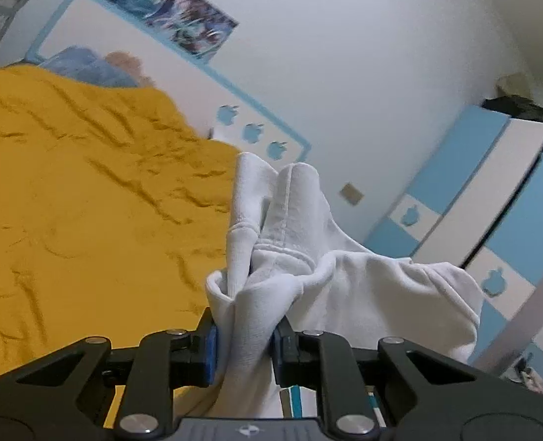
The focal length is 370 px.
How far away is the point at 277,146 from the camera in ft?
6.580

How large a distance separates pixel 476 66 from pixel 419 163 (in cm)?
87.1

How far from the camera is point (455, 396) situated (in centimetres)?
6.3

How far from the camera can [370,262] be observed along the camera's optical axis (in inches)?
6.72

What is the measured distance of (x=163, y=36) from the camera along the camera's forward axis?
165.7cm

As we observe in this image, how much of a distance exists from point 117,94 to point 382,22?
1.583 metres

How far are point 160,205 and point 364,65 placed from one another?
1.585m

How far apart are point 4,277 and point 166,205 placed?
676 millimetres

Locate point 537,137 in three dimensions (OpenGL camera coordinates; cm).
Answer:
(148.1, 46.7, -159.8)

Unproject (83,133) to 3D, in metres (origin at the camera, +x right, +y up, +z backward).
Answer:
(-0.574, 0.274, -0.999)

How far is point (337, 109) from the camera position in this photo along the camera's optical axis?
2.067 m

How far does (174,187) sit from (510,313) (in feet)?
5.111

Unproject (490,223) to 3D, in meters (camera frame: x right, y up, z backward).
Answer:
(1.170, -0.012, -1.702)

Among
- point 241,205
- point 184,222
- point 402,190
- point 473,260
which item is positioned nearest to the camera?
point 241,205

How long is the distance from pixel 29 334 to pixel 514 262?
1866 mm

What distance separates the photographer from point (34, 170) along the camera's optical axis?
64.0 cm

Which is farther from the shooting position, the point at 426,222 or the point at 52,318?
the point at 426,222

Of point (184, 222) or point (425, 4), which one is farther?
point (425, 4)

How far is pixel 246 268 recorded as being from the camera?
149mm

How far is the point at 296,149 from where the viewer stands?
205.3 cm

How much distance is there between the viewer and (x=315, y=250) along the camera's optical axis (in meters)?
0.161

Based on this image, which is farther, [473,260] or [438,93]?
[438,93]

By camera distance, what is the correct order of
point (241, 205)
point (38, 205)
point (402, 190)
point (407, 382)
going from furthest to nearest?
point (402, 190) → point (38, 205) → point (241, 205) → point (407, 382)
